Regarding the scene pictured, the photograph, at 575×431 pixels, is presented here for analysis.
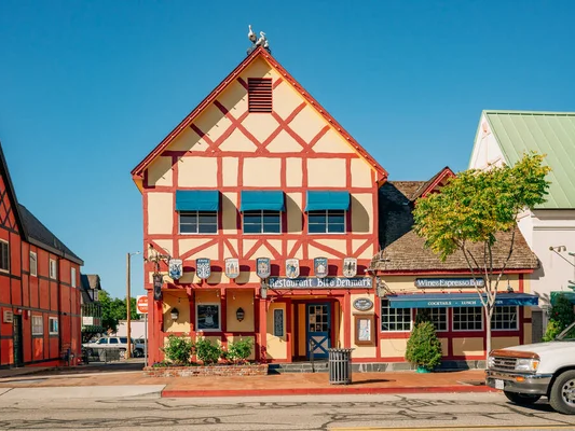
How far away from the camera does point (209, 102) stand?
24863 millimetres

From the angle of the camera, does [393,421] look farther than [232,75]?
No

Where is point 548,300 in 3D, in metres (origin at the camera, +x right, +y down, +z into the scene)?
(8.94, 2.90, 25.07)

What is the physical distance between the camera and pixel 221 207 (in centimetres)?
2482

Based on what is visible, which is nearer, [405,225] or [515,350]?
[515,350]

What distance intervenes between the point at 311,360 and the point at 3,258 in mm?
13505

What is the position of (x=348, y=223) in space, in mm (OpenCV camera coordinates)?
(2123, 279, 25213)

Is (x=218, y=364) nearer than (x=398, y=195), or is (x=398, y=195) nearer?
(x=218, y=364)

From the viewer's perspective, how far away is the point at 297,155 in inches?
992

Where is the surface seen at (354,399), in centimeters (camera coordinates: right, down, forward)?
(159, 438, 1741)

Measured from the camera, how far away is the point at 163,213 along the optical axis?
24.7 m

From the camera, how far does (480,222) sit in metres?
20.6

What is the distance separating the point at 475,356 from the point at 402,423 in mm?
12843

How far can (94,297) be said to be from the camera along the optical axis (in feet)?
238

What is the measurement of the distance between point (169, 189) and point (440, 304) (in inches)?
386

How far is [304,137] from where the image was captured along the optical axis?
996 inches

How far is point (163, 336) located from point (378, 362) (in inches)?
287

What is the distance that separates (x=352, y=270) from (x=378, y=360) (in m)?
3.15

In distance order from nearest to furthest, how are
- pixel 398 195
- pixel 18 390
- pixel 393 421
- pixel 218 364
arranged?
pixel 393 421 → pixel 18 390 → pixel 218 364 → pixel 398 195

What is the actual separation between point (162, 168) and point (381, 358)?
9824 millimetres

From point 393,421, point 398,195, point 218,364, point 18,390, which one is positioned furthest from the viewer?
point 398,195

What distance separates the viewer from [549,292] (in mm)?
25086

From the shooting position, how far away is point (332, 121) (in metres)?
25.0
